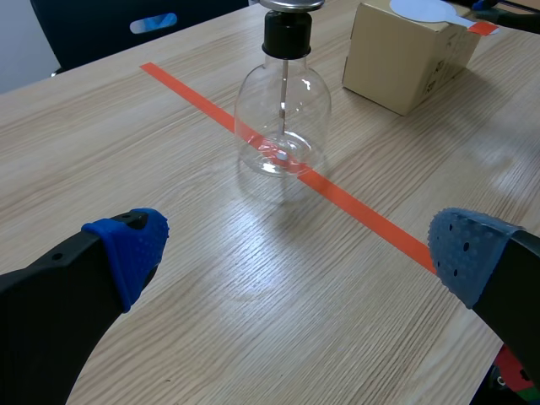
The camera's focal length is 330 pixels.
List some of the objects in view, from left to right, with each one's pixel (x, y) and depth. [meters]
black chair: [78, 33], 0.628 m
clear glass bottle: [283, 106], 0.276 m
brown cardboard box: [394, 62], 0.373 m
orange tape strip: [416, 250], 0.280 m
orange tape strip: [483, 29], 0.337 m

